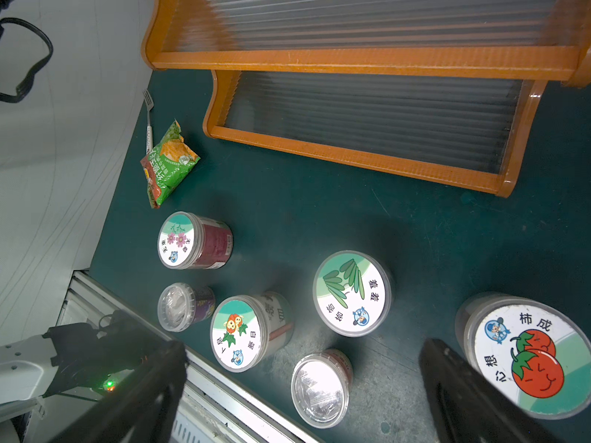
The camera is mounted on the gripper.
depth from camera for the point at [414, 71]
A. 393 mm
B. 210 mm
B.
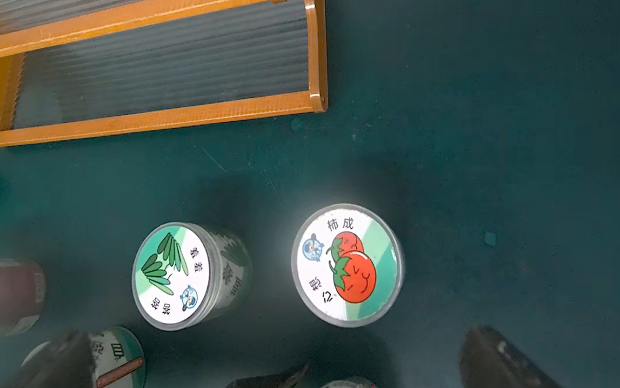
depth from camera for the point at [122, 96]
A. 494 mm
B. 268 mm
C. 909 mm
A.
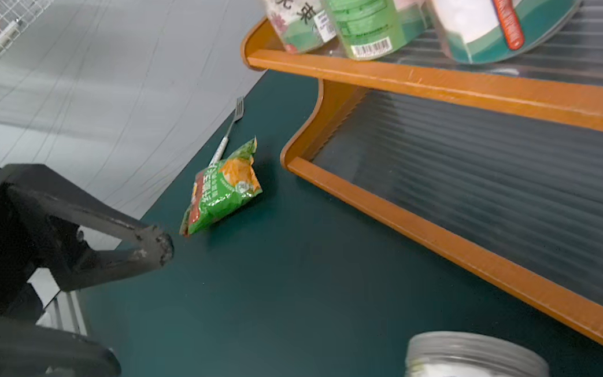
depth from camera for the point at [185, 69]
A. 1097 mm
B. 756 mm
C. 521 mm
B.
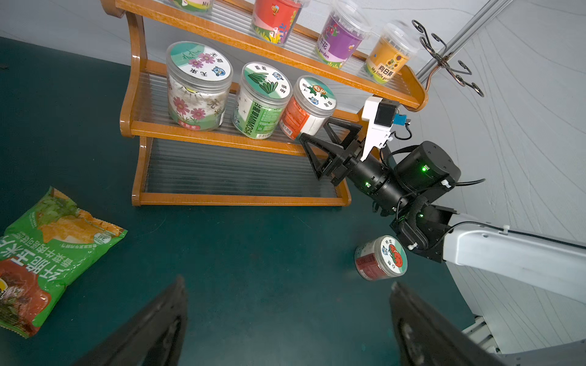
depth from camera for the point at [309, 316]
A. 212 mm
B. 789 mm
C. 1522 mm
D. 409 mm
D.
